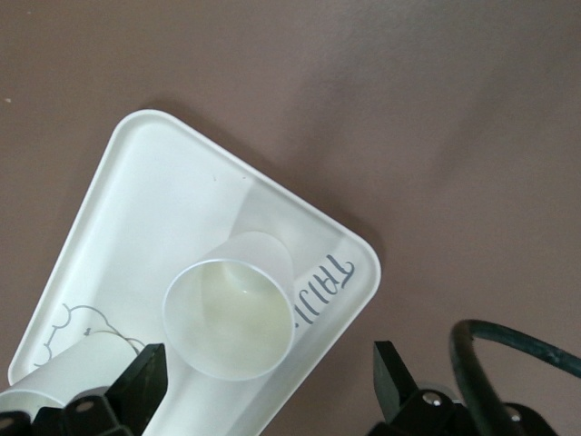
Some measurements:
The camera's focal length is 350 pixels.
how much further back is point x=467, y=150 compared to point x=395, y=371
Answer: 11.5 cm
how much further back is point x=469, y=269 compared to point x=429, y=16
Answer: 4.1 cm
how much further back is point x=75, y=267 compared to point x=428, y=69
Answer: 6.7 cm
